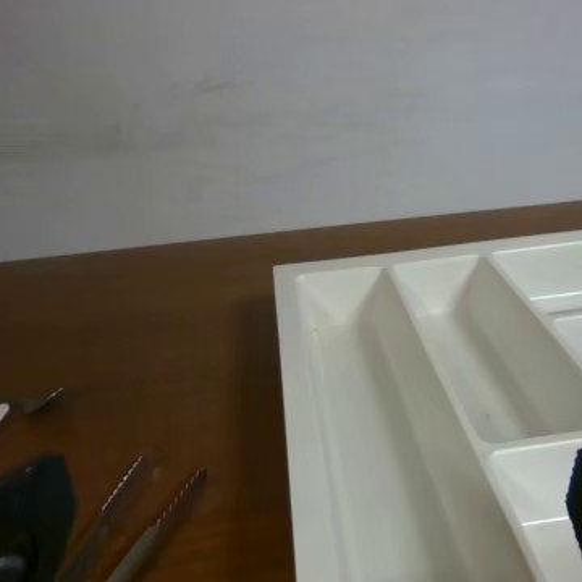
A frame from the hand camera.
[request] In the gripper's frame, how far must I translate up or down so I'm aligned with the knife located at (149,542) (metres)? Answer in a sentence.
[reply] In the gripper frame, the vertical correction needed to align with the knife located at (149,542) is 0.168 m down.
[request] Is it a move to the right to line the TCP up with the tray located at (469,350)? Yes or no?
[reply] yes
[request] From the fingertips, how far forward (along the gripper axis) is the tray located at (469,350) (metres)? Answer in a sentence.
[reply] Measured along the approach axis, the fingertips are short of the tray located at (469,350) by 0.272 m.
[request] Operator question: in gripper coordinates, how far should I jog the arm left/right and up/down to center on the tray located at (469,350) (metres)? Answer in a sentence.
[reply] To center the tray located at (469,350) on the tool axis, the gripper moves 0.111 m right and 0.145 m down.
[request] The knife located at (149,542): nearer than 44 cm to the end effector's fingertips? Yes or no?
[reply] yes
